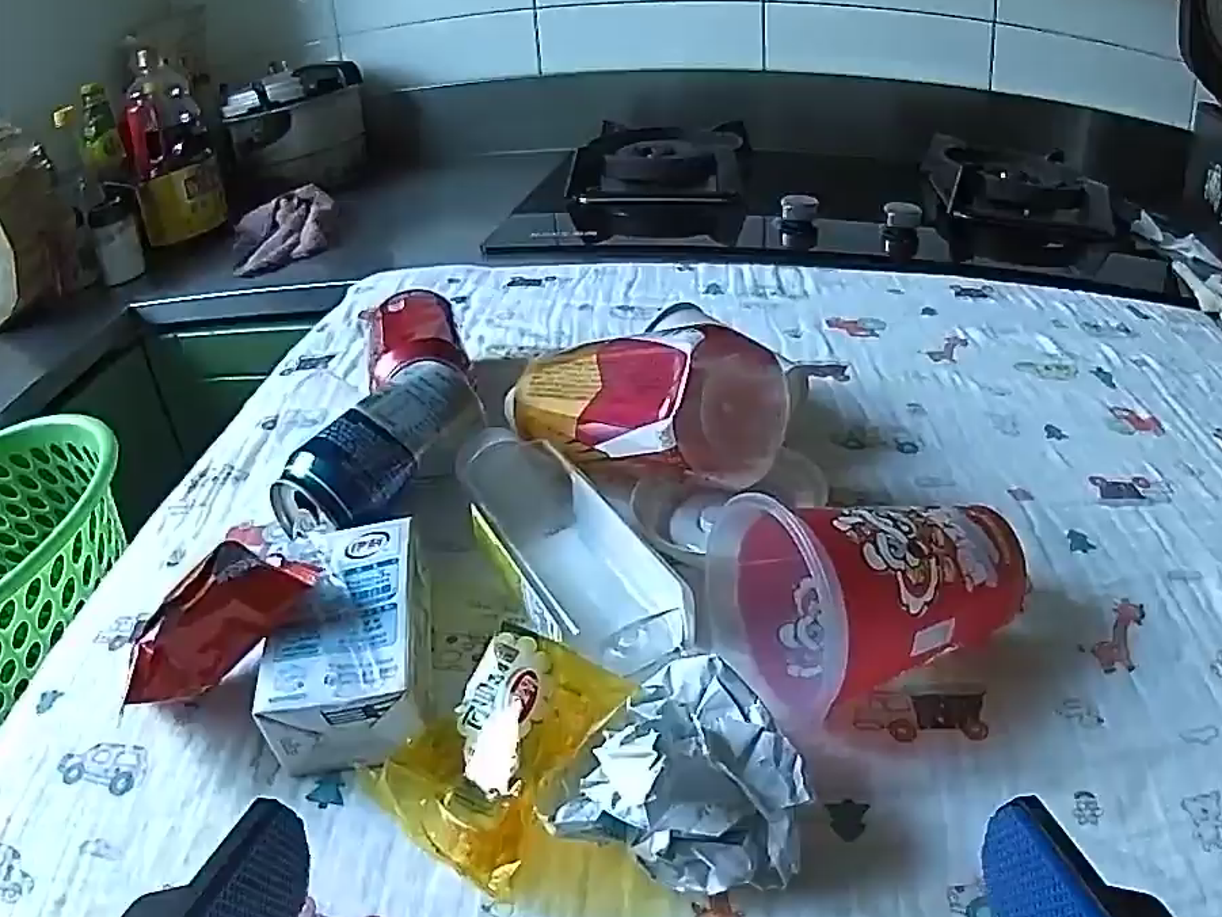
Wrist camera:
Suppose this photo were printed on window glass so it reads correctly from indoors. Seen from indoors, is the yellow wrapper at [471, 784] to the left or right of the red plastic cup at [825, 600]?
left
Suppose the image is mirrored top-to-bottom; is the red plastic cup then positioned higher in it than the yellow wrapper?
no
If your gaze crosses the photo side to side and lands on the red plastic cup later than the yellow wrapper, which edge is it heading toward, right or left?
right
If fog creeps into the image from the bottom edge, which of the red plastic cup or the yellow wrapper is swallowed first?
the yellow wrapper
